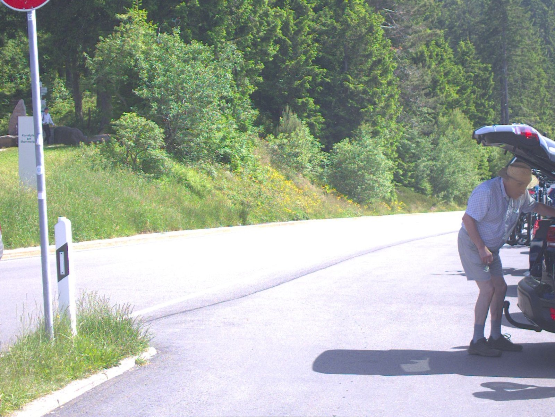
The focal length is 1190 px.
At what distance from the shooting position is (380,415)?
7.82m

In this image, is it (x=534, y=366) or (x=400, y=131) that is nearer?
(x=534, y=366)

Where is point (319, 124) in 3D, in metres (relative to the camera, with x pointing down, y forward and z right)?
(-5.39, 77.10, 2.72)

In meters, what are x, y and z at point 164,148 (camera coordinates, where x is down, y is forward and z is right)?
(-2.35, 47.01, -4.45)

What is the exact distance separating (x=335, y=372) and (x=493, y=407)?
65.0 inches

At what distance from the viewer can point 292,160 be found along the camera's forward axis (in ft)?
218

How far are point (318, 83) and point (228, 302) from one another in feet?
207

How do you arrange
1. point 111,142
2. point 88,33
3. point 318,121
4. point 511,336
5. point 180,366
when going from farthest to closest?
point 318,121 > point 88,33 > point 111,142 > point 511,336 > point 180,366

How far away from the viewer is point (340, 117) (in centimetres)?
7957

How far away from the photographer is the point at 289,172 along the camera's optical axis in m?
62.7

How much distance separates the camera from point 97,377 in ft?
28.3

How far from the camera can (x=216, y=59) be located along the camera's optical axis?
5215 cm

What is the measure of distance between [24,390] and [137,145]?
39012mm

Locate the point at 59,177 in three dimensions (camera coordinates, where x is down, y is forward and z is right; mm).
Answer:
(-977, 38013, -6988)

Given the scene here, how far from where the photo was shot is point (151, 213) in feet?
134

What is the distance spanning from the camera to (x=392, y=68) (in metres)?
79.8

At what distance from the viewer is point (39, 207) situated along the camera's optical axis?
33482 mm

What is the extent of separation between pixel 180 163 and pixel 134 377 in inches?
1524

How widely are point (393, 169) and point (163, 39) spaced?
24368 millimetres

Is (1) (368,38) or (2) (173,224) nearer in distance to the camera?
(2) (173,224)

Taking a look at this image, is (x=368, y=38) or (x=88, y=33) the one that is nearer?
(x=88, y=33)

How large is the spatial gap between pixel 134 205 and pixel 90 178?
192cm

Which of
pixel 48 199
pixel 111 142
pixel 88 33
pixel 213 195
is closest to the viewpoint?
pixel 48 199
